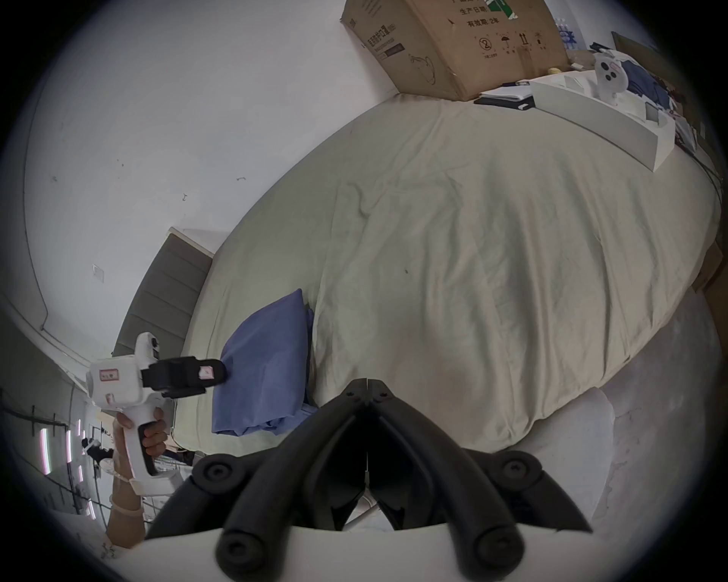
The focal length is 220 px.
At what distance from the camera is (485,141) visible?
265 millimetres

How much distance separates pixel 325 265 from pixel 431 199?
188 millimetres

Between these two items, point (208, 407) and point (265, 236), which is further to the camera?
point (265, 236)

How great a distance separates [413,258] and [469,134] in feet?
0.937

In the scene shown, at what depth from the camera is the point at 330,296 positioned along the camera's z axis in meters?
0.296

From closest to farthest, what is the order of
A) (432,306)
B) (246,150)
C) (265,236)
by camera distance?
1. (432,306)
2. (265,236)
3. (246,150)

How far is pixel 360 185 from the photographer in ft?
1.314

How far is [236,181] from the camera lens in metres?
0.954

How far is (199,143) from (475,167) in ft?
4.122

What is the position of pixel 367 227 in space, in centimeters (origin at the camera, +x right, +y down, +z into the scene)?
(0.5, -9.8, 32.1)

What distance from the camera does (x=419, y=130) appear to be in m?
0.396

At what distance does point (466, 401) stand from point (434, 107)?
0.676 meters

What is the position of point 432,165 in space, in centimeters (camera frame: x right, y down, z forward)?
(11.4, -21.0, 30.7)

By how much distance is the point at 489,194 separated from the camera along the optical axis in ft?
0.727

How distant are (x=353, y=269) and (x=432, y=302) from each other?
0.127 meters

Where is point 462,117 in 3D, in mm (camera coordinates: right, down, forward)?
(214, -379, 336)

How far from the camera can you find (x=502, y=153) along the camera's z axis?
234 millimetres

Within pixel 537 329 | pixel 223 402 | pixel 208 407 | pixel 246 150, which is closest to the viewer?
pixel 537 329

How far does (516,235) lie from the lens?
18.2 cm

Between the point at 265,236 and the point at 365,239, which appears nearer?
the point at 365,239

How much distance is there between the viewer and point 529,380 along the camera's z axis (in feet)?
0.417

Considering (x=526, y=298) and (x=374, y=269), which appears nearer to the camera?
(x=526, y=298)

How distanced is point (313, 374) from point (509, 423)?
218mm
